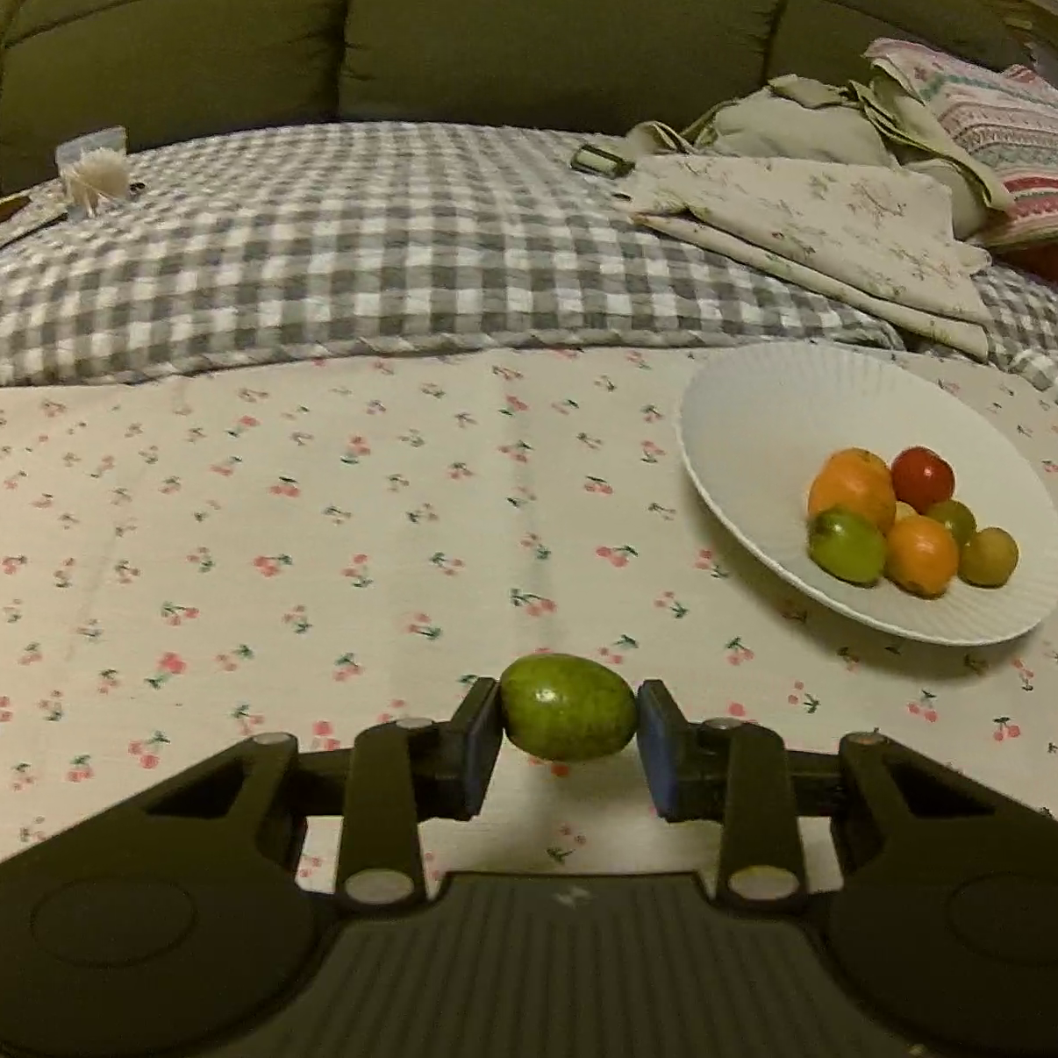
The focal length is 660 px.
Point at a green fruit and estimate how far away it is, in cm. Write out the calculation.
Location: (567, 709)
Edges: (568, 655), (568, 761)
Apparent span = 761 − 655 = 106 px
True span ≈ 2.4 cm
Depth = focal length × true span / apparent span = 660 × 2.4 / 106 = 14.9 cm
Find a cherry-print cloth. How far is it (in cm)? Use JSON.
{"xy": [123, 582], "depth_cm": 24.6}
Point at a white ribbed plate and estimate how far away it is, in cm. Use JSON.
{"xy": [766, 411], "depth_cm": 33.2}
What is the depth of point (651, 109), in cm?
70.9
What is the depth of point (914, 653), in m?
0.26
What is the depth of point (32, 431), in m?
0.31
